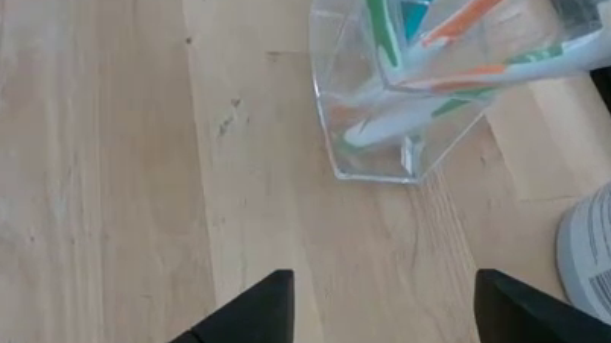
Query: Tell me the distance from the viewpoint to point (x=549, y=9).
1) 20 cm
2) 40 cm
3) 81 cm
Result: 2
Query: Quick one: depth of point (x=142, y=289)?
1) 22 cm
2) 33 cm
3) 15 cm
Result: 1
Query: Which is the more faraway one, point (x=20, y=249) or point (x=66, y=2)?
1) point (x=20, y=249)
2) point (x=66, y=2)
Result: 2
